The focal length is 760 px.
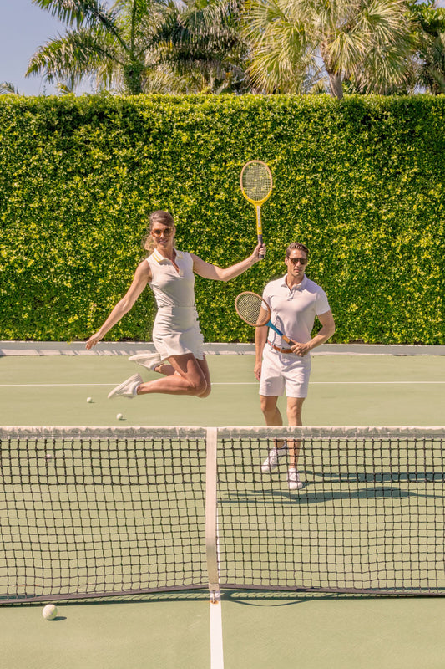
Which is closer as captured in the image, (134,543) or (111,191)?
(134,543)

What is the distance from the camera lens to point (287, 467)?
240 inches

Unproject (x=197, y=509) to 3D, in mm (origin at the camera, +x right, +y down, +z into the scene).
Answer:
(-177, 1236, 5371)

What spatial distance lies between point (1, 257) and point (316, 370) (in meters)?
6.20

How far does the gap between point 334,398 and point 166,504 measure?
4.63m

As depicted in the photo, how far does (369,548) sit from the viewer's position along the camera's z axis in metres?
4.73

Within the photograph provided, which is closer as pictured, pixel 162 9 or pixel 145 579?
pixel 145 579

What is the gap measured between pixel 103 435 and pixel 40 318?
1073 cm

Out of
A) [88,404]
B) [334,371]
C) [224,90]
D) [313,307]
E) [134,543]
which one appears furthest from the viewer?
[224,90]

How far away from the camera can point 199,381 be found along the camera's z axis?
19.3 feet

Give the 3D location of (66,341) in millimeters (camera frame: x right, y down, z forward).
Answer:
(-2944, 134, 14336)

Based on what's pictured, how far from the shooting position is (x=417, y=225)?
1433 centimetres

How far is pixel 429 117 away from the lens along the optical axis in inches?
556

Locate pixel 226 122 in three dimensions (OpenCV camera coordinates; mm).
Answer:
(76, -3871, 13906)

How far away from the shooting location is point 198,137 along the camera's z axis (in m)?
13.9

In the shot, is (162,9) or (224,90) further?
(224,90)

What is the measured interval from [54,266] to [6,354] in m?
1.85

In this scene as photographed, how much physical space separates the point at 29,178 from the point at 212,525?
11.2m

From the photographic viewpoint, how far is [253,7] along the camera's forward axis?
724 inches

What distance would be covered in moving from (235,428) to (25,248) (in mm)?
10877

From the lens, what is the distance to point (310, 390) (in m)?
10.4

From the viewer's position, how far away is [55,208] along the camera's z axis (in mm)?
14023

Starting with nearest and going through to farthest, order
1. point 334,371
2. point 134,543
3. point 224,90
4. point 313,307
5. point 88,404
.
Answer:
point 134,543
point 313,307
point 88,404
point 334,371
point 224,90
